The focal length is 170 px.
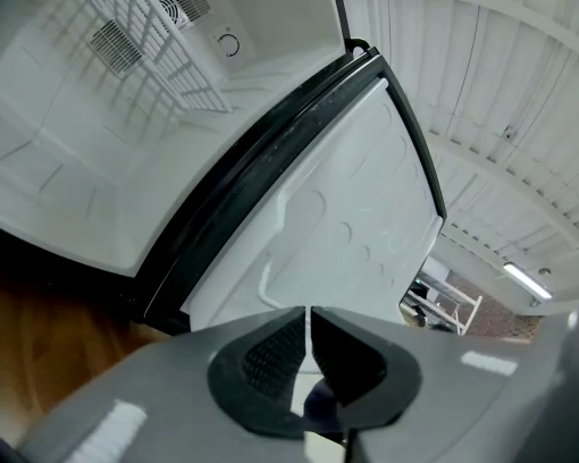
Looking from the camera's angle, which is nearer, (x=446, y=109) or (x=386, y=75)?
(x=386, y=75)

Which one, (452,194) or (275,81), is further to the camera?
(452,194)

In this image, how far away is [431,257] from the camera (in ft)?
9.16

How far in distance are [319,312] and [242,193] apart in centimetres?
11.3

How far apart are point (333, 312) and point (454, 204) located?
316.7 cm

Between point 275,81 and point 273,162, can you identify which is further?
point 275,81

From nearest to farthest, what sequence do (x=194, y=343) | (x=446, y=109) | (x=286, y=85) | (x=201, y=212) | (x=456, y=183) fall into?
(x=194, y=343) → (x=201, y=212) → (x=286, y=85) → (x=446, y=109) → (x=456, y=183)

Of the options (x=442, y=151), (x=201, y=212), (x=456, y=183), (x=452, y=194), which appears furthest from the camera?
(x=452, y=194)

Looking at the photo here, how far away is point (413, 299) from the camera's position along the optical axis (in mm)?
2275

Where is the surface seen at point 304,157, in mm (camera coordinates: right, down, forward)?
(14, -72, 156)

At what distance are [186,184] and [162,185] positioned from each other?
0.176 ft

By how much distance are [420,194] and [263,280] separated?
324 millimetres

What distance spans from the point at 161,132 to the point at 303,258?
0.33m

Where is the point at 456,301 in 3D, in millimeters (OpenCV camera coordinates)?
(2920, 1292, 2139)

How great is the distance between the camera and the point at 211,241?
5.89 inches

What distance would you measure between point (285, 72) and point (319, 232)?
222 millimetres

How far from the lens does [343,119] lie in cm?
15.9

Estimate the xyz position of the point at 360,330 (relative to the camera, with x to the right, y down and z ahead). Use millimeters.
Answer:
(32, 46, 69)

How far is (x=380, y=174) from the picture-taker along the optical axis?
0.22 m

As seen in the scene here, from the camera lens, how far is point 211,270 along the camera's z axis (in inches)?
6.12

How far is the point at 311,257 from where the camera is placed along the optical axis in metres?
0.21

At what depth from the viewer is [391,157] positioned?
0.22m

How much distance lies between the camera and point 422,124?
144.1cm
